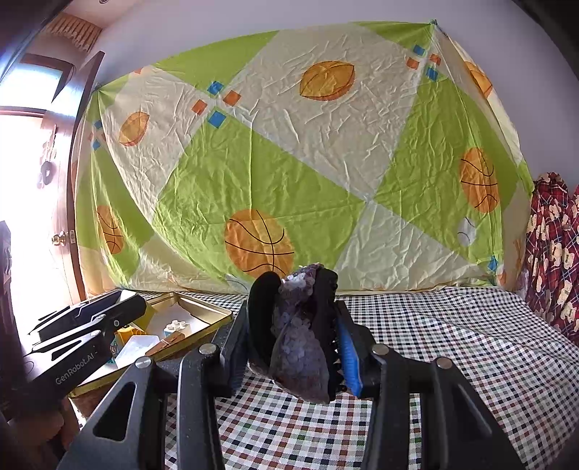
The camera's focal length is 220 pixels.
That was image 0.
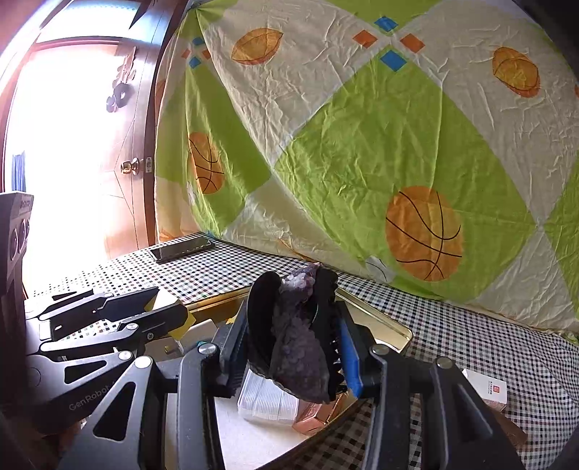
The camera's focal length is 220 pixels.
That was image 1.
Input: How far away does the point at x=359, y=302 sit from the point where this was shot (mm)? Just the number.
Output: 282
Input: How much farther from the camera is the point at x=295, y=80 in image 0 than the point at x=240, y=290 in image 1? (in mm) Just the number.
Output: 124
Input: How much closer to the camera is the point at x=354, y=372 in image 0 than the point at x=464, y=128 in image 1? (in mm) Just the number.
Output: 170
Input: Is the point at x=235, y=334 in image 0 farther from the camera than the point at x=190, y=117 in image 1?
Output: No
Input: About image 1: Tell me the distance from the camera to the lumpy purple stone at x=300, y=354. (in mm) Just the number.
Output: 88
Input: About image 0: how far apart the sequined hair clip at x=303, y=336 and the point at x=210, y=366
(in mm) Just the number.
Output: 42
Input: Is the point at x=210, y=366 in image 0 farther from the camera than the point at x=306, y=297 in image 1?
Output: No
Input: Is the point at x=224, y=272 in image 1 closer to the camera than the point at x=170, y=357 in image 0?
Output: No
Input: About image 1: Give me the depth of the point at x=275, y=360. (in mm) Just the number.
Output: 88
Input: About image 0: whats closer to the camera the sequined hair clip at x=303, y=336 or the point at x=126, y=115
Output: sequined hair clip at x=303, y=336
